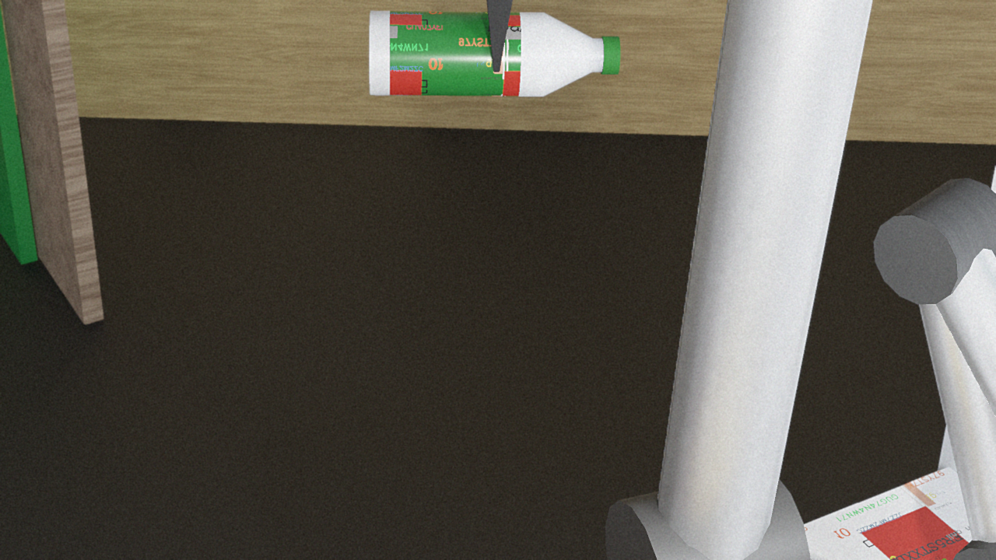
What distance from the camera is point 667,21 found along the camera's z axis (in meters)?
3.892

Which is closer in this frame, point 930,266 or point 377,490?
point 930,266

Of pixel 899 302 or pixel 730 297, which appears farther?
pixel 899 302

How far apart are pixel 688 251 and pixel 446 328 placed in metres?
0.560

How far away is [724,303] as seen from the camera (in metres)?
1.009

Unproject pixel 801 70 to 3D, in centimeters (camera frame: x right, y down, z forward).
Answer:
(15.4, -10.6, 90.9)

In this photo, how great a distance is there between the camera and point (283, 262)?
3.565 m

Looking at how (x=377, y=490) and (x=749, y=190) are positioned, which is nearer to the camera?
(x=749, y=190)

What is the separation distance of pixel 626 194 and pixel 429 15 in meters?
2.454

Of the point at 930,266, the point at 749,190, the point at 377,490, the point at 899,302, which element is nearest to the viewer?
the point at 749,190

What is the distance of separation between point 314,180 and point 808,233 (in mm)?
2923

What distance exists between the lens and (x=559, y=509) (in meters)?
2.946

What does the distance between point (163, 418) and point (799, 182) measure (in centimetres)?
232.1

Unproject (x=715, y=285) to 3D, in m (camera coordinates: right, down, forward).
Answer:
(0.122, 0.003, 1.007)

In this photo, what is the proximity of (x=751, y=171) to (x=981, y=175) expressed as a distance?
309.9cm

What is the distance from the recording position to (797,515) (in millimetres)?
1150

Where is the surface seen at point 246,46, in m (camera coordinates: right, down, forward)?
(-0.554, -0.515, 3.958)

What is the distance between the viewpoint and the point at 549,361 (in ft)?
10.814

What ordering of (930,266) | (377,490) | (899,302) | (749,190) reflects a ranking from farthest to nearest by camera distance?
(899,302)
(377,490)
(930,266)
(749,190)

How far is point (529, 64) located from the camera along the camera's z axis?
137.3 cm

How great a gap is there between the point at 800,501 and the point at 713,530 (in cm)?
190.9

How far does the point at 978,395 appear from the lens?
1137 millimetres

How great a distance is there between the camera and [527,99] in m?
4.006
